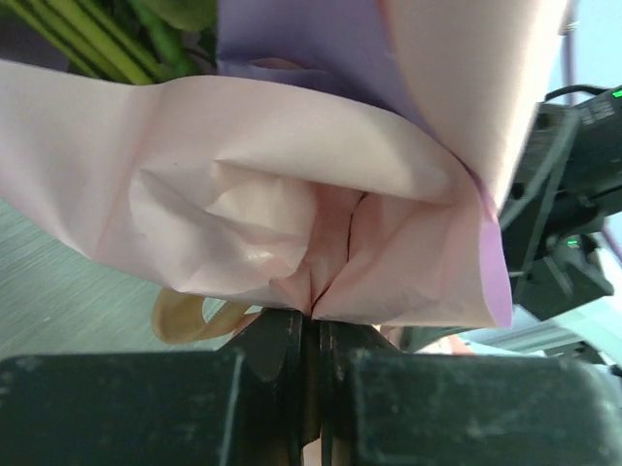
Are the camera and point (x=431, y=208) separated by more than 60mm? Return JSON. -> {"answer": true}
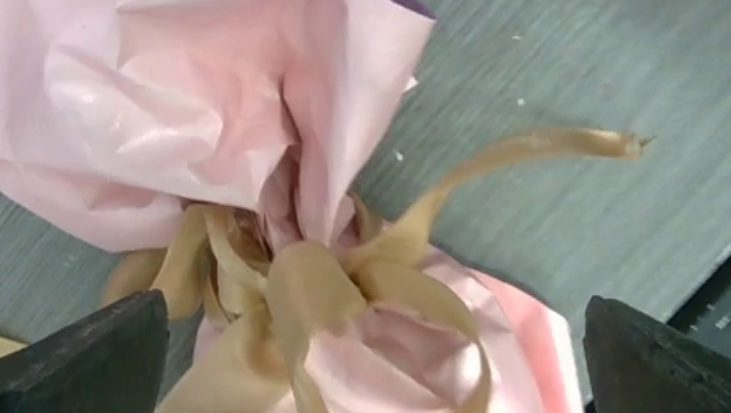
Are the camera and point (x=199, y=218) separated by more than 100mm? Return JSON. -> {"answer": true}
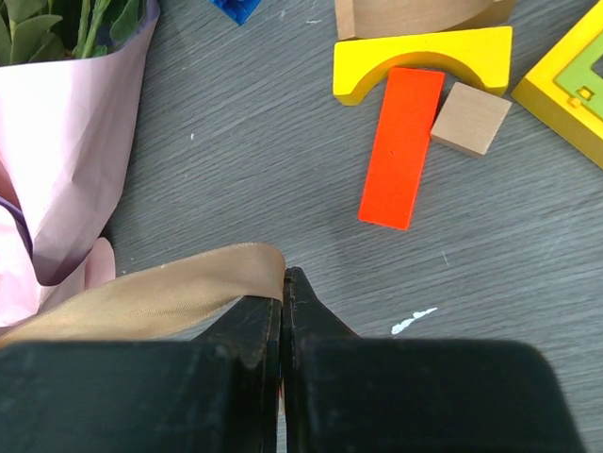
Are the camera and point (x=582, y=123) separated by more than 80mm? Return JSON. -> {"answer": true}
